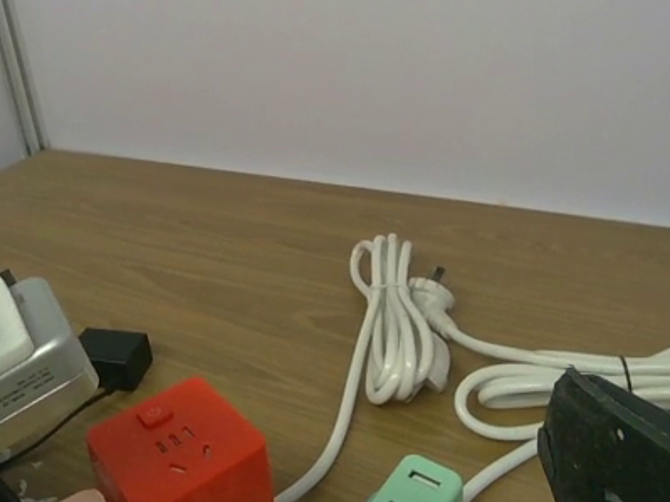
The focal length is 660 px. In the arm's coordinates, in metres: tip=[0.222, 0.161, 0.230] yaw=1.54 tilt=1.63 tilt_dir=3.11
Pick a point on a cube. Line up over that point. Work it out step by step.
Cube: at (185, 472)
Where the gripper would land: below the picture
Error right in the picture ≈ -0.040 m
Error up in the picture ≈ 0.117 m
Picture right, in the arm's axes = (cos(yaw), sin(yaw)) = (cos(1.54), sin(1.54)) = (0.031, 1.000)
Picture up, in the arm's axes = (-sin(yaw), cos(yaw)) = (-1.000, 0.031)
Move = error right * picture right + error up * picture up = -0.040 * (0.031, 1.000) + 0.117 * (-1.000, 0.031) = (-0.118, -0.036) m
Goal = tip + move = (0.222, 0.161) + (-0.118, -0.036) = (0.104, 0.125) m
Distance to move = sqrt((-0.118)^2 + (-0.036)^2) = 0.123 m
Lined up before moving (within 0.02 m)? 0.123 >= 0.02, so no
